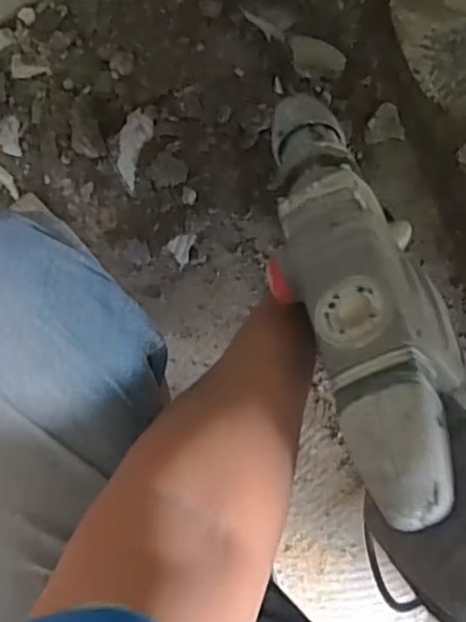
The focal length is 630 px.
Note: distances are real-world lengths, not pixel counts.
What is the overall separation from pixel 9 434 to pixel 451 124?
532 millimetres

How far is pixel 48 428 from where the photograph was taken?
316mm

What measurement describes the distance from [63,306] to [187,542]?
0.13 meters

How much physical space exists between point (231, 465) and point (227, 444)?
11 millimetres

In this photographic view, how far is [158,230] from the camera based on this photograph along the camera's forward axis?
2.194ft

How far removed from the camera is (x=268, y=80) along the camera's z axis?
0.64 m

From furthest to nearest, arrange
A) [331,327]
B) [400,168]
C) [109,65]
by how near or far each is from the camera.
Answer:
[400,168]
[109,65]
[331,327]

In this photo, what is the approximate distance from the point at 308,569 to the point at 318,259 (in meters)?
0.44

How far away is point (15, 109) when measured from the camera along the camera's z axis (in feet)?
2.13

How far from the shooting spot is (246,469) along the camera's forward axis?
0.33 meters

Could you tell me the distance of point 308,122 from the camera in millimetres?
495

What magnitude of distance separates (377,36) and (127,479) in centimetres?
54.9

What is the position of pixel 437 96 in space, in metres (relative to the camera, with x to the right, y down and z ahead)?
(0.213, -0.223, 0.632)

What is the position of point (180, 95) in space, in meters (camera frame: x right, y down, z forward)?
(-0.054, -0.218, 0.628)

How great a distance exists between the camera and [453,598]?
12.13 inches

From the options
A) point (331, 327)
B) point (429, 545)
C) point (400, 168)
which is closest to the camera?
point (429, 545)

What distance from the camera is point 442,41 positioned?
2.039ft

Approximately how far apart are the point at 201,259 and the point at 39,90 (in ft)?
0.79

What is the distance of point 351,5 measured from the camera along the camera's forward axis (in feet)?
2.12

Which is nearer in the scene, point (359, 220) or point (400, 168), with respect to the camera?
point (359, 220)

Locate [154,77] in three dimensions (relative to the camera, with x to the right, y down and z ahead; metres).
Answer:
(-0.078, -0.233, 0.619)

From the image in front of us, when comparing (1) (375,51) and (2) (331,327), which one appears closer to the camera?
(2) (331,327)

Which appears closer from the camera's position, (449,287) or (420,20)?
(420,20)
